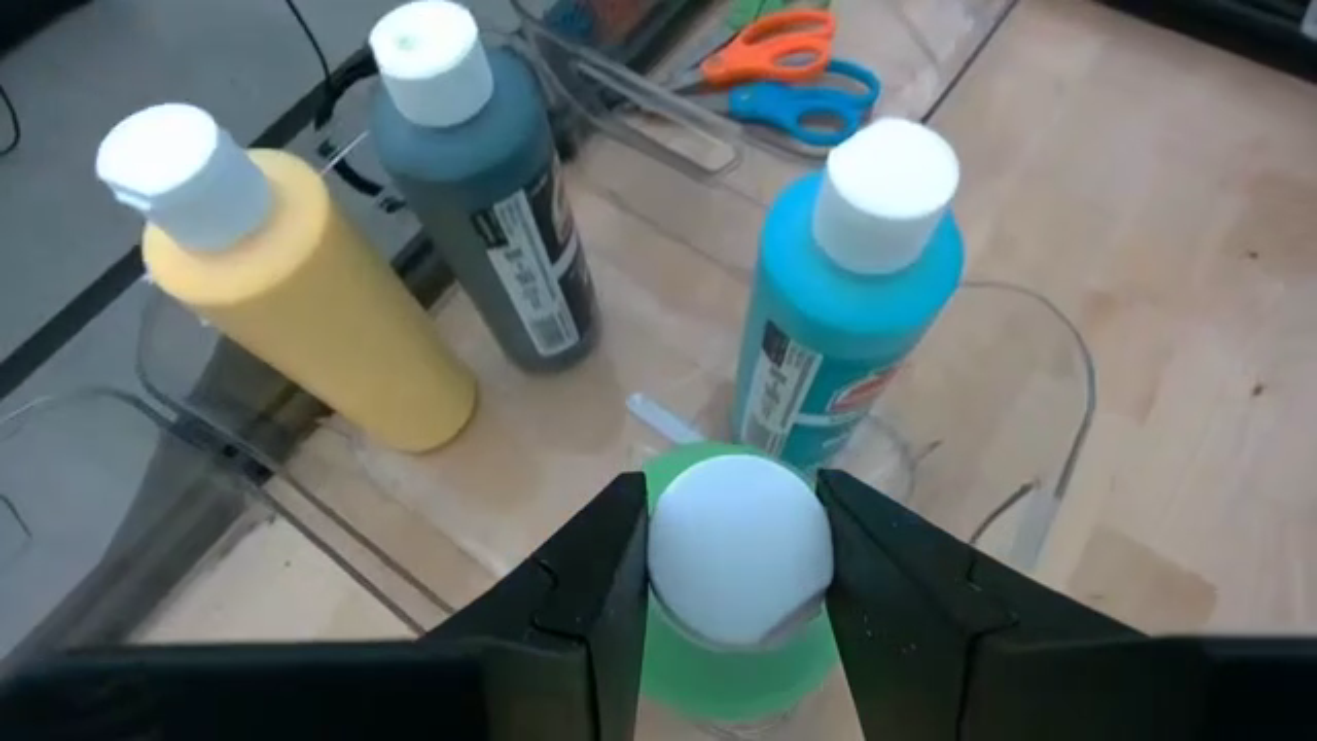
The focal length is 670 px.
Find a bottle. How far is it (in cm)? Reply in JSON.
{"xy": [258, 256], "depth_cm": 16.7}
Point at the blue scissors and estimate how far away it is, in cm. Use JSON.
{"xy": [820, 112], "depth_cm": 34.8}
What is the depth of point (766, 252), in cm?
16.4
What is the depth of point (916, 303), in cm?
15.5
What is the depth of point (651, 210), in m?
0.337
